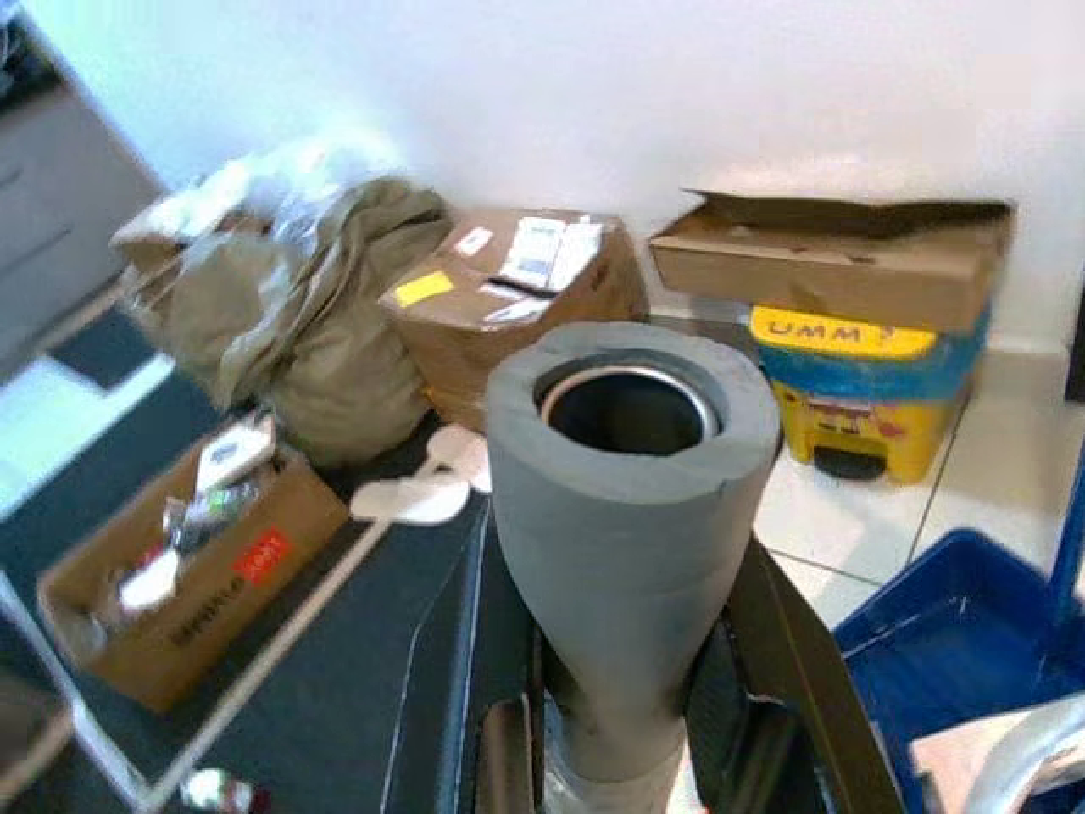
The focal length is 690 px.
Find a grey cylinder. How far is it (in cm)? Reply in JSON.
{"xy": [631, 433], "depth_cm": 7.4}
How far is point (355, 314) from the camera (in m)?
1.26
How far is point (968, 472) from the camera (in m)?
0.95
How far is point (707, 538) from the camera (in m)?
0.06
